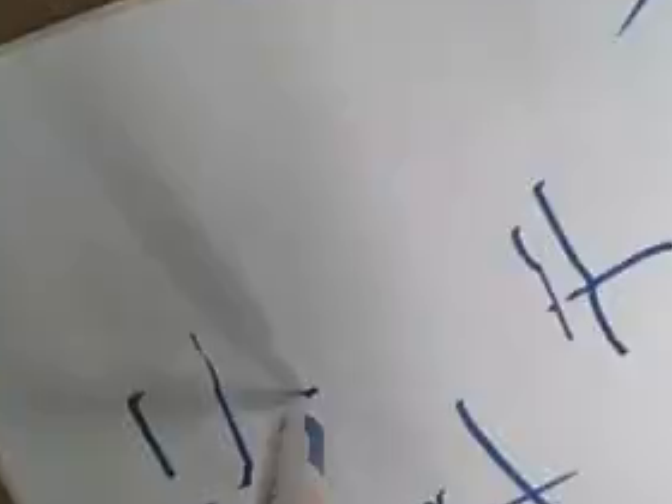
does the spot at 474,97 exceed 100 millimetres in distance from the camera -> Yes.
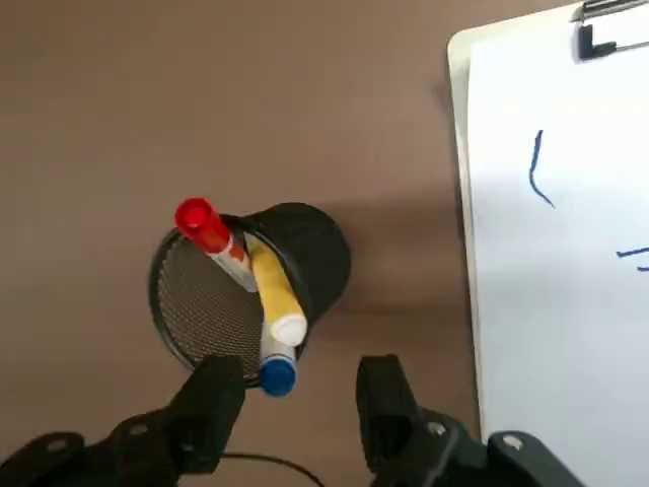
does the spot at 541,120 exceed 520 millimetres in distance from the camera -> No.
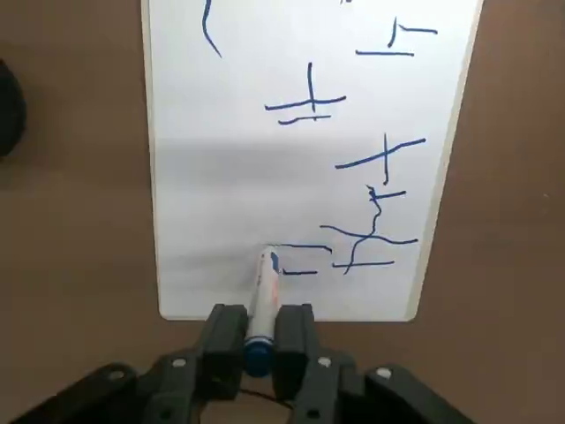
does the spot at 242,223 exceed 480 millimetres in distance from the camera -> No.
